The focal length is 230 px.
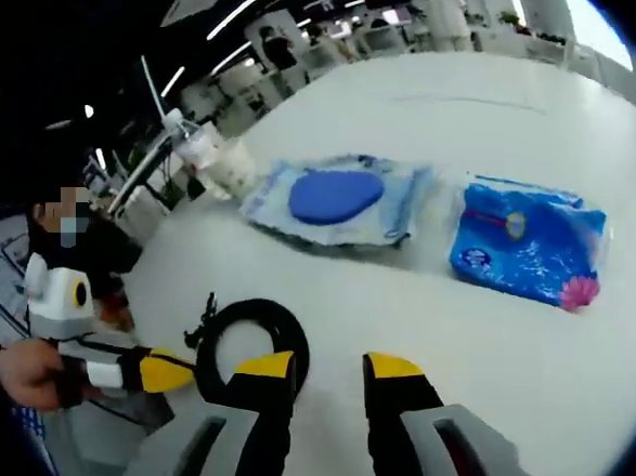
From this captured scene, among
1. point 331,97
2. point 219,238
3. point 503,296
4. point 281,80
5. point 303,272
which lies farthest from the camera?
point 281,80

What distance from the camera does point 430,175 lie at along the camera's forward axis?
17.3 centimetres

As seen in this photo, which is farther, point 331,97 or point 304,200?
point 331,97

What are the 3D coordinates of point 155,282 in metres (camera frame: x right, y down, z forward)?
(-0.276, 0.073, 0.313)

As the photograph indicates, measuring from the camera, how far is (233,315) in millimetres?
187

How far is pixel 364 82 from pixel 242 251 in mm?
542

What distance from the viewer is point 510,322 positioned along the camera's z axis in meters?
0.097

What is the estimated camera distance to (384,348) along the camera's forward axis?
12.8 cm

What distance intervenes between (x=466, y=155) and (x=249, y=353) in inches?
11.15

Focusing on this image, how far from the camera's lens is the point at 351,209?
0.199 metres

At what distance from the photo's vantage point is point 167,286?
0.286 m

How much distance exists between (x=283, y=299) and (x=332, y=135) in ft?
0.885

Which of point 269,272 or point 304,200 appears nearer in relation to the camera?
point 269,272

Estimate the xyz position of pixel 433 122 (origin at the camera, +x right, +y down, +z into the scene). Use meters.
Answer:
(0.157, -0.160, 0.258)

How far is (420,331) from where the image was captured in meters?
0.124

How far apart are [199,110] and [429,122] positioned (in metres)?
5.020

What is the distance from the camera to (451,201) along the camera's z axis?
172 mm

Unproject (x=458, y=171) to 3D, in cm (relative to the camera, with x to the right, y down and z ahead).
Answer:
(13.7, -6.6, 18.8)

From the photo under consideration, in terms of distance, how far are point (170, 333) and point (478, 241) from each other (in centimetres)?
32.5

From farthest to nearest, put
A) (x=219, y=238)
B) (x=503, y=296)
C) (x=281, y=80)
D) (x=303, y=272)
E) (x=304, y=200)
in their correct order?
(x=281, y=80)
(x=219, y=238)
(x=304, y=200)
(x=303, y=272)
(x=503, y=296)

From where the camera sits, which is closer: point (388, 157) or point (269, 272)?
point (269, 272)

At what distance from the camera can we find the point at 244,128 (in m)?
3.734
